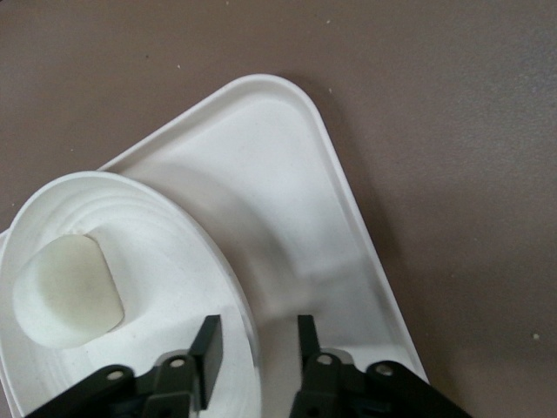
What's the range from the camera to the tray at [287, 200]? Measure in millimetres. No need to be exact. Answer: 160
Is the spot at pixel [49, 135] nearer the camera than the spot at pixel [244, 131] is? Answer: No
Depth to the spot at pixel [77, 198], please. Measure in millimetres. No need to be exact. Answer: 195
